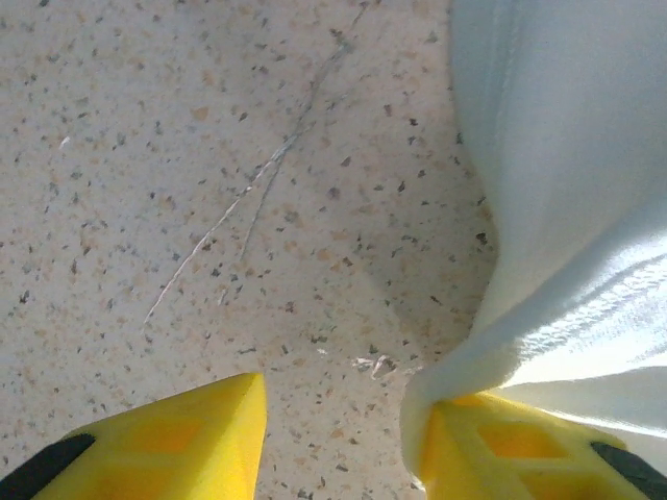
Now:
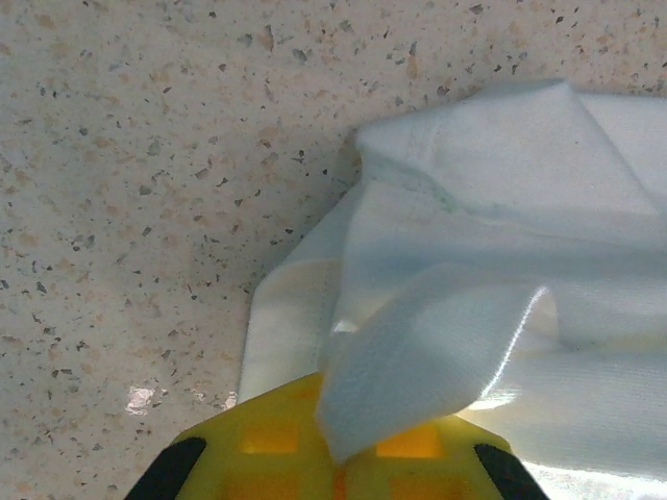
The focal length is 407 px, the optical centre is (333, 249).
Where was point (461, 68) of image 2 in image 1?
out of view
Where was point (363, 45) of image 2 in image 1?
out of view
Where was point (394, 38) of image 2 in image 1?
out of view
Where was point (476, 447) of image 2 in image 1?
on the gripper
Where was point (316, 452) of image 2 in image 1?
on the gripper
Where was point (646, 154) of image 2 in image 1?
out of view
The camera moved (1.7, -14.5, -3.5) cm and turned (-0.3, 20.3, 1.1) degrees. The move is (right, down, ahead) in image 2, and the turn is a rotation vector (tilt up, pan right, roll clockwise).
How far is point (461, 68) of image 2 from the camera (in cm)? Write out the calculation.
In image 1: out of view, so can't triangulate
Depth by eye ≈ 11.5 cm
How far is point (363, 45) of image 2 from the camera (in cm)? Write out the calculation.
In image 1: out of view, so can't triangulate
Depth by eye ≈ 11.0 cm
